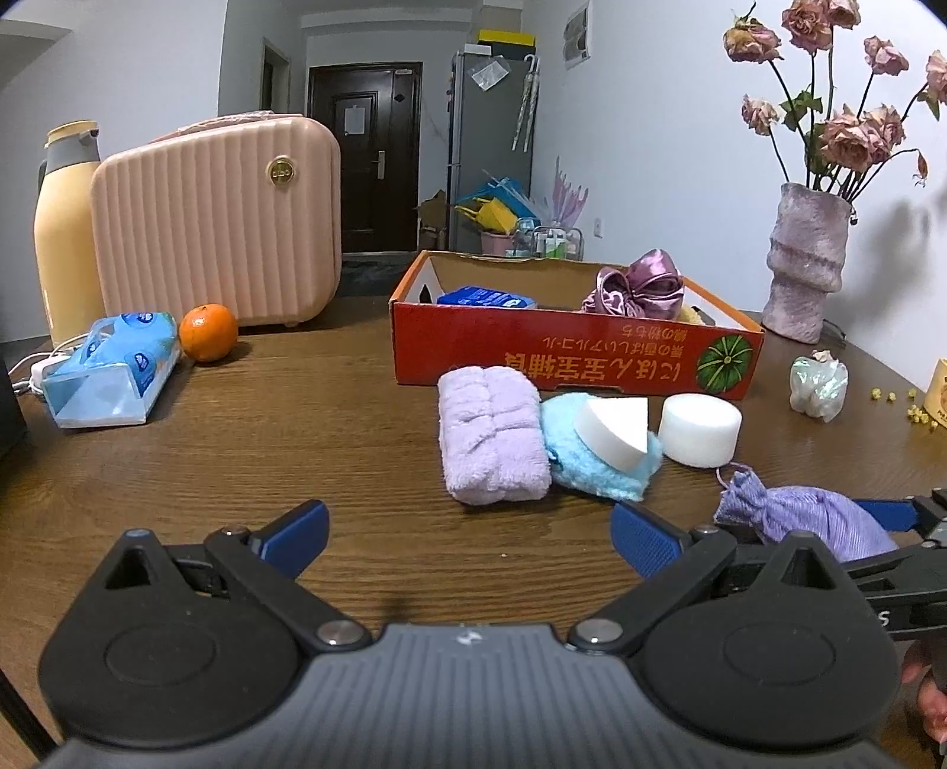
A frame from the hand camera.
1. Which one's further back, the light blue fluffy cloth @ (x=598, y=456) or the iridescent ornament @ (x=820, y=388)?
the iridescent ornament
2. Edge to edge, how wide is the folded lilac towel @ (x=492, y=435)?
56 mm
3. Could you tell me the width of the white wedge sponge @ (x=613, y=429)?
37 mm
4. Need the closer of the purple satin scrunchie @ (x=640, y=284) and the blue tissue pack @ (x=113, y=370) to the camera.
the blue tissue pack
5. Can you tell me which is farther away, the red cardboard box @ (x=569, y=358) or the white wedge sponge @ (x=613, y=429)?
the red cardboard box
